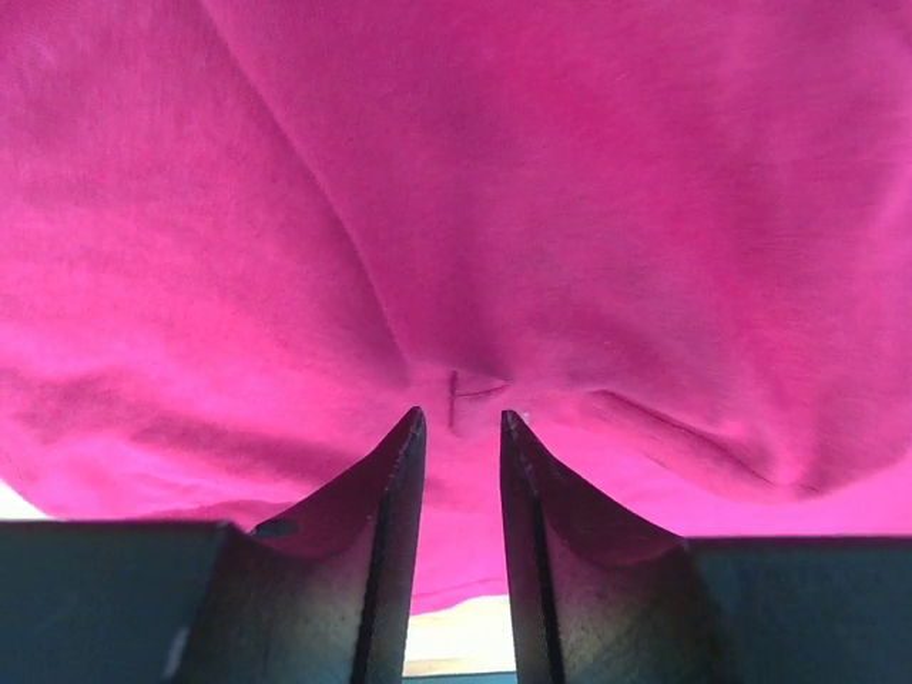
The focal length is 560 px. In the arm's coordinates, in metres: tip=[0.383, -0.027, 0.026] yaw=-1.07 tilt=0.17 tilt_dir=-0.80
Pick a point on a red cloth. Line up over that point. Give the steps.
Red cloth: pixel (619, 217)
Spot straight below the gripper: (456, 396)
Offset right in the image: about 0.030 m
Offset up in the image: about 0.062 m
Image right, in the arm's axes = (cos(yaw), sin(yaw)) = (cos(-1.07), sin(-1.07)) = (0.480, -0.877)
Image up, in the arm's axes = (-sin(yaw), cos(yaw)) = (0.877, 0.480)
Move = offset right * image right + offset up * image up = 0.030 * (0.480, -0.877) + 0.062 * (0.877, 0.480) = (0.069, 0.003) m
Target = tip + move = (0.383, -0.027) + (0.069, 0.003) = (0.452, -0.024) m
Length of the move = sqrt(0.069^2 + 0.003^2) = 0.069 m
Lined up before the move (within 0.02 m)? 0.069 >= 0.02, so no
